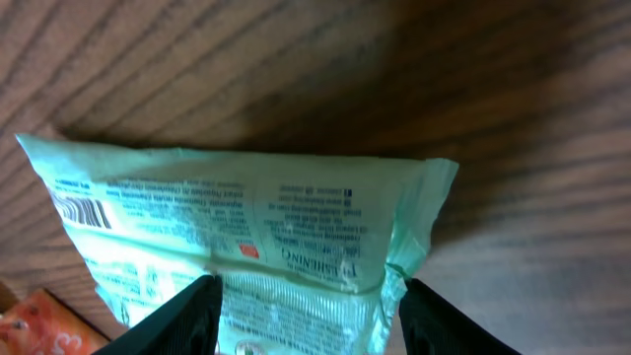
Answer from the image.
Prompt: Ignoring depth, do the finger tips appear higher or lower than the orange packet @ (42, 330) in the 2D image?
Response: higher

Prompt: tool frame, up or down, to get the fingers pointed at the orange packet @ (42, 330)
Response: down

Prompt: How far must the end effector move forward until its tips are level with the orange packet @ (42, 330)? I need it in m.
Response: 0.048

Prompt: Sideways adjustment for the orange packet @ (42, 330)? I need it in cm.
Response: 14.6 to the left

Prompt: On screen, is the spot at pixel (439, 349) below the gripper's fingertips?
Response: yes

